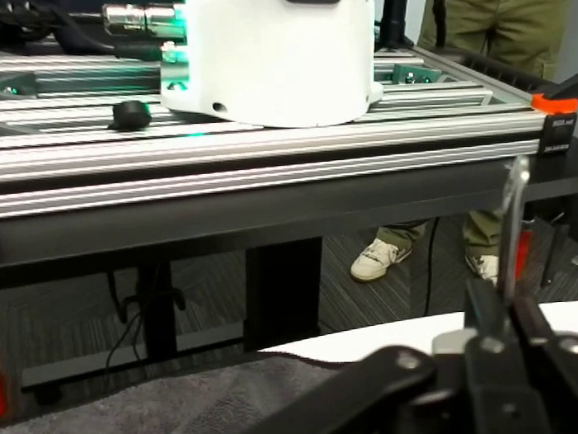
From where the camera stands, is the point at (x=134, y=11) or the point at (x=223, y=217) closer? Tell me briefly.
The point at (x=223, y=217), by the look of it.

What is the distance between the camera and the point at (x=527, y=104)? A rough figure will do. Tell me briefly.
Its depth is about 54 centimetres.

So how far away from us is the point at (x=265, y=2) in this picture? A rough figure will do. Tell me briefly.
Looks like 42 centimetres.

